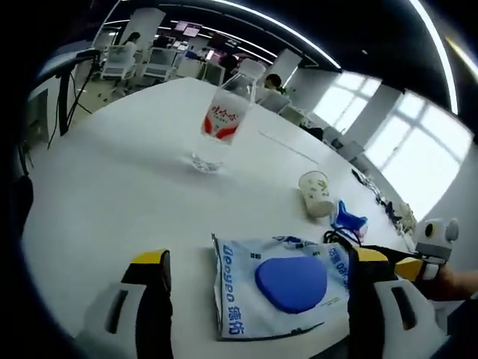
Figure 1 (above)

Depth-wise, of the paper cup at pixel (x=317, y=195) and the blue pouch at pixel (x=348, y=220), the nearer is the paper cup.
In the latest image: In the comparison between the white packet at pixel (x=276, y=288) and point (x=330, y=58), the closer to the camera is the white packet at pixel (x=276, y=288).
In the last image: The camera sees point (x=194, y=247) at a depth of 15.0 cm.
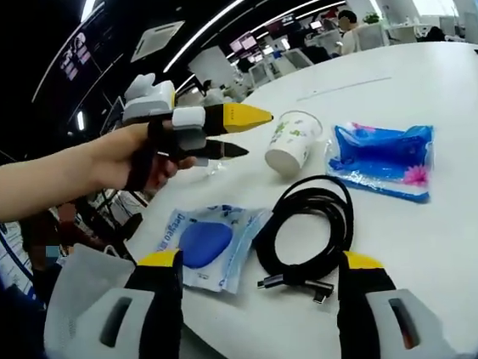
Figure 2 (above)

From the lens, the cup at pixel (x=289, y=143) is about 22.0 cm away.
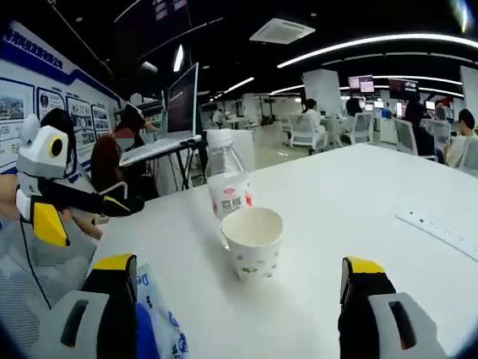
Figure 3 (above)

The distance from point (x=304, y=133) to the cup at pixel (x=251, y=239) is 274.4 cm.
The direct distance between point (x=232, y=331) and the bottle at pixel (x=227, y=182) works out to 17.7 cm.
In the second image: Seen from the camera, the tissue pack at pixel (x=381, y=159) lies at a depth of 15.2 cm.
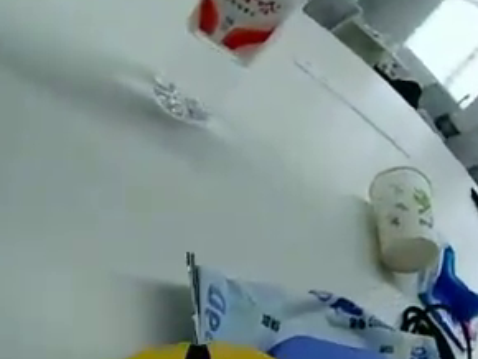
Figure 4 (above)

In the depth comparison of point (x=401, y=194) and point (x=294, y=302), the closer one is point (x=294, y=302).
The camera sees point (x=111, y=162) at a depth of 17.9 cm.
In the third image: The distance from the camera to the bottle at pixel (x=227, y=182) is 22.0 cm.
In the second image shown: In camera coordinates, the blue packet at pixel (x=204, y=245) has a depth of 22.5 cm.
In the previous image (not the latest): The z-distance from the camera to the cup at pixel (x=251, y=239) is 17.4 cm.
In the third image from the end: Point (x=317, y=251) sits 14.6 cm from the camera.
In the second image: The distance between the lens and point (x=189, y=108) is 15.9 cm.
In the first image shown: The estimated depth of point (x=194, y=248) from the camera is 14.9 cm.
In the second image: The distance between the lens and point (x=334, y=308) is 9.8 cm.
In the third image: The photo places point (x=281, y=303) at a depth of 16.3 cm.
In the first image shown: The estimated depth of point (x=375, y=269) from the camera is 6.2 cm.
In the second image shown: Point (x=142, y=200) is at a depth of 154.7 cm.
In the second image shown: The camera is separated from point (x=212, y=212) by 28.7 cm.
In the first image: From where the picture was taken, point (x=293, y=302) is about 13.5 cm away.
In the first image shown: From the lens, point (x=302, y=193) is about 35.8 cm away.
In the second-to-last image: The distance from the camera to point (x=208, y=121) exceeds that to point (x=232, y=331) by 490.2 cm.
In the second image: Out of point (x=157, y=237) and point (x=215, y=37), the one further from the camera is point (x=215, y=37).
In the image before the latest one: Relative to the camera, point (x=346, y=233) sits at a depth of 24.9 cm.
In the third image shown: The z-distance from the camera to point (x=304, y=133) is 260.2 cm.
